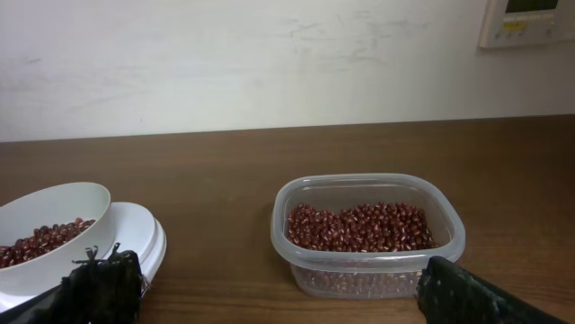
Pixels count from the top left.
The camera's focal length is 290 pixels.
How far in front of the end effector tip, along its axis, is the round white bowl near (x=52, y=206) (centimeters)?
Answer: The round white bowl near (x=52, y=206) is 19.1 centimeters ahead.
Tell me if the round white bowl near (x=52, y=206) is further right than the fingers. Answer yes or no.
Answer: No
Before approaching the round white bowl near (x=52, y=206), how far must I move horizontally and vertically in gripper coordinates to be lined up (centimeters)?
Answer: The sideways and vertical offset from the gripper's axis to the round white bowl near (x=52, y=206) is 25.4 centimeters left and 10.3 centimeters down.
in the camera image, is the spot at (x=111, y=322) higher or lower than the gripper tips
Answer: In the camera image, the spot at (x=111, y=322) appears lower than the gripper tips.
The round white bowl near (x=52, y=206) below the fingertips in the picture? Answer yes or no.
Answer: No.
